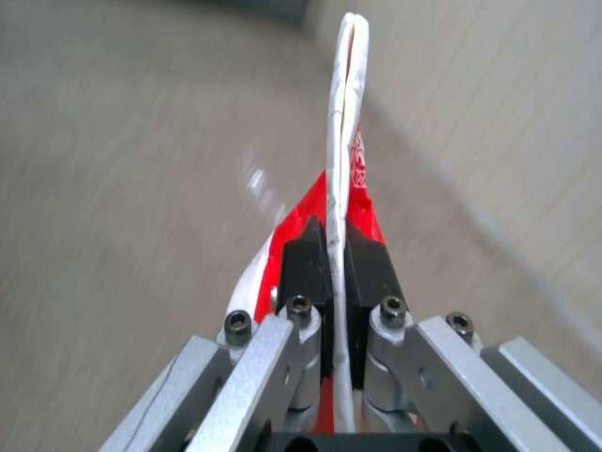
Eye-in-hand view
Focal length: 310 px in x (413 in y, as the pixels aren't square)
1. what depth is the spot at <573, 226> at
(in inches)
18.7 inches
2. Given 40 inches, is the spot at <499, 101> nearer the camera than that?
yes
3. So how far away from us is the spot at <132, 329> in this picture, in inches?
12.1 inches
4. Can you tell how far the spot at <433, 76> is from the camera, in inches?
24.8 inches
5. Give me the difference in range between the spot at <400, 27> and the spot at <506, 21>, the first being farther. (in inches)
6.2 inches
